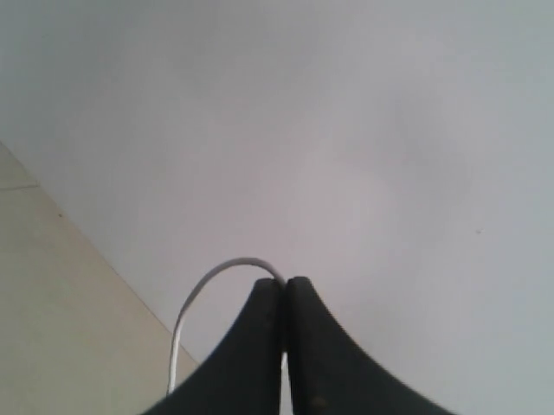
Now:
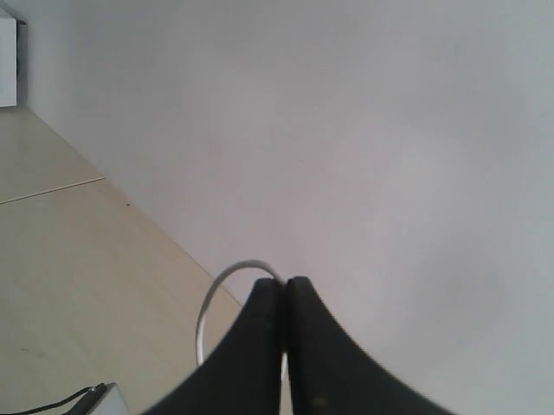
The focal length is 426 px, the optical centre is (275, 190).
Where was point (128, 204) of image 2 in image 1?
[60, 214]
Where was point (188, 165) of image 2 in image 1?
[130, 182]
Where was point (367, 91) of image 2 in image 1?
[309, 134]
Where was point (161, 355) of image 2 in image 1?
[76, 374]
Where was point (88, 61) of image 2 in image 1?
[39, 66]
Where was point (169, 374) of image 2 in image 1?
[83, 394]
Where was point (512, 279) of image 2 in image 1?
[419, 317]
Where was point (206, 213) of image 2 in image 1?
[143, 231]
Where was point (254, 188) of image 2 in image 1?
[194, 212]
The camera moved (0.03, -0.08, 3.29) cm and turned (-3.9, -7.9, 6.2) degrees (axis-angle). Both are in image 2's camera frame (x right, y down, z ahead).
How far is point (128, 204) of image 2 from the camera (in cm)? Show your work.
Same point in image 1: (60, 214)
Lens distortion: small
With the camera's turn undone = (60, 214) rotated by (3.9, 7.9, -6.2) degrees = (132, 203)
Parallax in x = 132 − 128 = 4 px, too small to triangulate
Estimated depth ≈ 100.9 cm
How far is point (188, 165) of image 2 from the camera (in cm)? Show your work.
Same point in image 1: (130, 182)
Lens distortion: small
With the camera's turn undone = (130, 182) rotated by (3.9, 7.9, -6.2) degrees = (191, 166)
Parallax in x = 191 − 188 = 3 px, too small to triangulate
Estimated depth ≈ 84.9 cm
